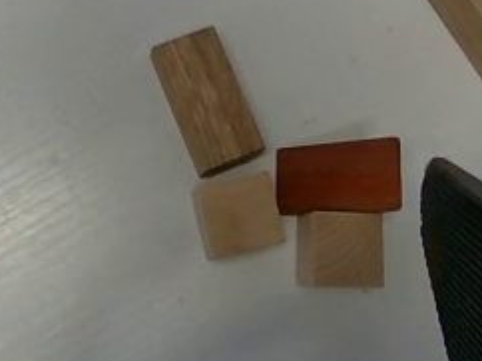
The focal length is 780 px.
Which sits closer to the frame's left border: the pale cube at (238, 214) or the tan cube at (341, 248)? the pale cube
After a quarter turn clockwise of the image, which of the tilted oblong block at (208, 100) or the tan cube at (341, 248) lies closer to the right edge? the tilted oblong block
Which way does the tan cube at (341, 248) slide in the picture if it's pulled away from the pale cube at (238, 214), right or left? right
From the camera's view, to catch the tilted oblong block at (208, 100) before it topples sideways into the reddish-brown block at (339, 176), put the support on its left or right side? right
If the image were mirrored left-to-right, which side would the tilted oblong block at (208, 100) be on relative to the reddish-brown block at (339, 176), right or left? right
